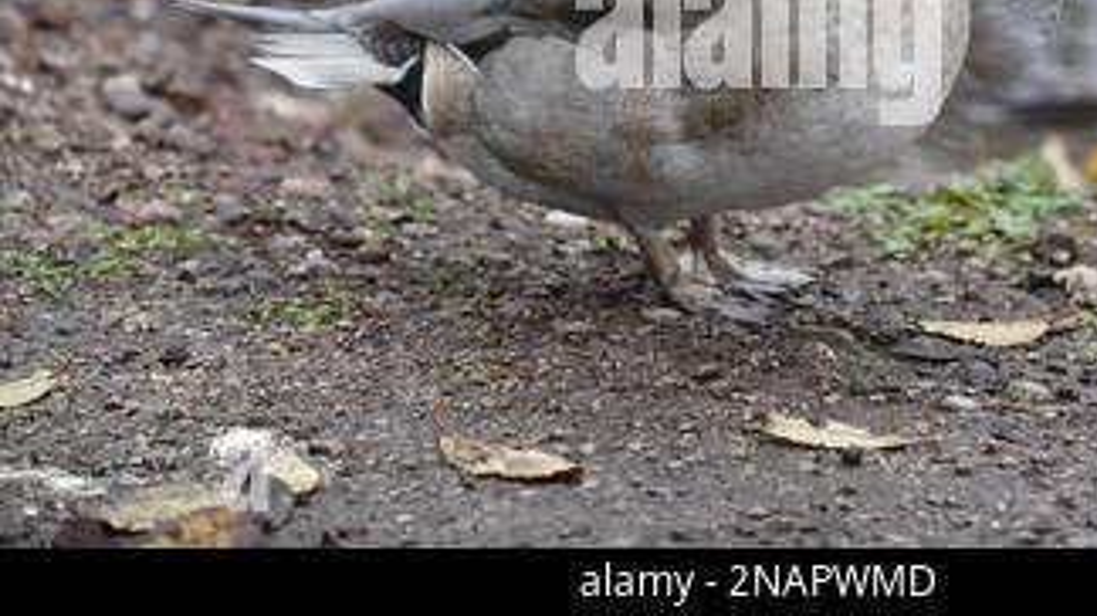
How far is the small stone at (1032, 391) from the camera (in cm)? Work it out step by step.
Opposite edges: (1009, 385), (1054, 395)
Actual size ≈ 8.5 cm
Size in the image = √((1054 - 1009)² + (395 - 385)²) = 46 px
Focal length ≈ 2760 px
Depth = focal length · actual size / size in the image = 2760 · 8.5 / 46 = 510.0 cm
